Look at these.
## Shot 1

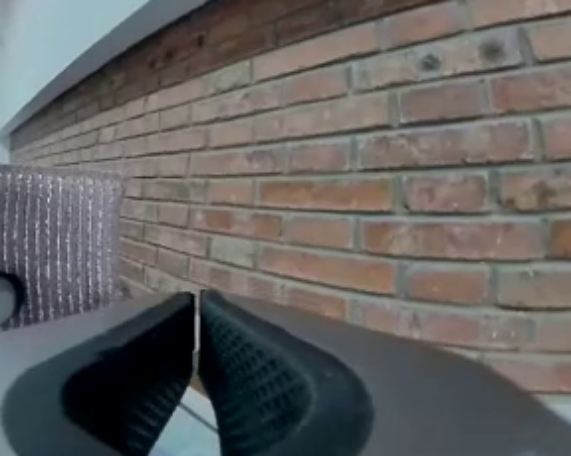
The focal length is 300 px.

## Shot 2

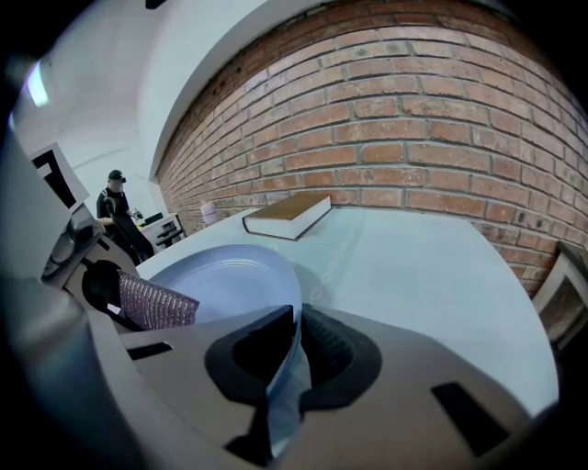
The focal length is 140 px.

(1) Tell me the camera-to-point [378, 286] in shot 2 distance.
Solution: It's 14.0cm away.
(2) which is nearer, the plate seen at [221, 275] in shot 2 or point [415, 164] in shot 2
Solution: That would be the plate seen at [221, 275] in shot 2.
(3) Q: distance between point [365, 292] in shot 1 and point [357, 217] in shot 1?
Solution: Estimated: 11.1cm.
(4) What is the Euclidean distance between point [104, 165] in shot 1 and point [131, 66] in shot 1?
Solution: Roughly 34.1cm in a straight line.
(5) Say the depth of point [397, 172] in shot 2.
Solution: Point [397, 172] in shot 2 sits about 29.0cm away.
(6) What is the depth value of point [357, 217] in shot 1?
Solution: It's about 45.8cm away.
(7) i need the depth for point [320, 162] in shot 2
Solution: About 38.3cm.
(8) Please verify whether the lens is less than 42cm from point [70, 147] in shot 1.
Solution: nope
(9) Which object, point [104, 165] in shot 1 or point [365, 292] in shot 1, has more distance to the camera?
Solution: It's point [104, 165] in shot 1.
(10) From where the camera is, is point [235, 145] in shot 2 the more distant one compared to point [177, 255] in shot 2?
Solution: yep
